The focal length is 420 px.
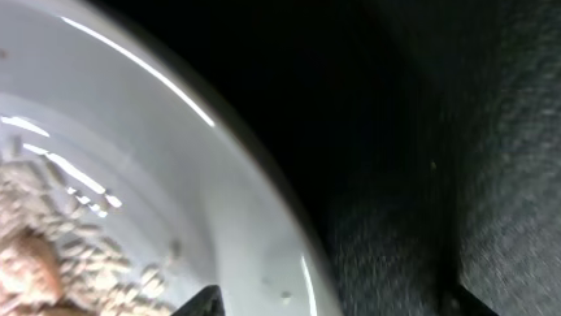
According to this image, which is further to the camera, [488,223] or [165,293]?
[165,293]

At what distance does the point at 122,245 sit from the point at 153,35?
0.173 feet

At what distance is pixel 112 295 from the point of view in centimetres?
11.5

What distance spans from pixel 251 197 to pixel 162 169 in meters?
0.021

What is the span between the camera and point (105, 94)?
0.096 metres

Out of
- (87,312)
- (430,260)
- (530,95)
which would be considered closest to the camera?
(530,95)

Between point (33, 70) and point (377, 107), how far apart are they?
7.5cm

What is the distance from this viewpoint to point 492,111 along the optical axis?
75mm

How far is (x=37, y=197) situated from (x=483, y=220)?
0.343 ft

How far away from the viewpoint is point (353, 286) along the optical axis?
0.334 ft

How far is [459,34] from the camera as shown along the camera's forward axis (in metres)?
0.072

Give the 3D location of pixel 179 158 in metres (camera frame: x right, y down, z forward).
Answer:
(-0.022, 0.000, 0.096)

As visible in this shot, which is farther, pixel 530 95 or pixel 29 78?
pixel 29 78

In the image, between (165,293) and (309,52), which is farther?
(165,293)

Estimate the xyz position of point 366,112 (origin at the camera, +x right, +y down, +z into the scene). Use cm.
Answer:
(1.8, -0.9, 8.4)

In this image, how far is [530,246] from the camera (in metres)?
0.083

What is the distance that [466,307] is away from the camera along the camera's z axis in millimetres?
77

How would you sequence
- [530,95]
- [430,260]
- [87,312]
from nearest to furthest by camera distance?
[530,95] → [430,260] → [87,312]

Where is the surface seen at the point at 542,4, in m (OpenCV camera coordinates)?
(0.044, -0.026, 0.066)

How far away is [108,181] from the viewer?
10.5 centimetres

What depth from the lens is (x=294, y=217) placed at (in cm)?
9.4

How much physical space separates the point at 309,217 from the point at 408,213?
0.022m

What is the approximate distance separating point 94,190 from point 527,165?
0.320ft
